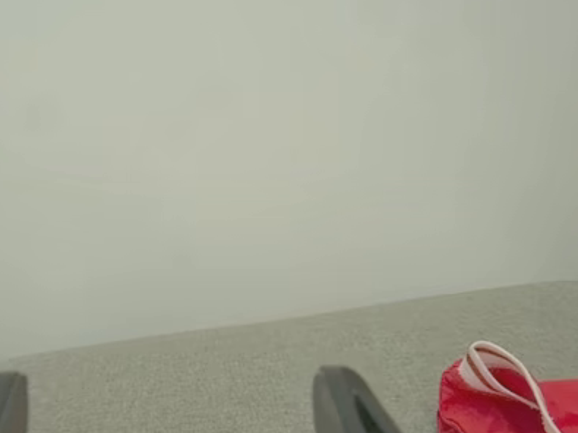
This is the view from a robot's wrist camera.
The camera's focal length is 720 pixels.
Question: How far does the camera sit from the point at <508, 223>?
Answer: That's 65.4 cm.

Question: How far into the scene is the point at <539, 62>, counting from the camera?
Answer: Roughly 62.4 cm.

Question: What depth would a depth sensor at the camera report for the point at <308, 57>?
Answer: It's about 60.0 cm away.

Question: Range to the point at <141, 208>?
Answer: 60.9 cm or so.

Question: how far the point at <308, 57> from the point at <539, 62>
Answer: About 18.2 cm.

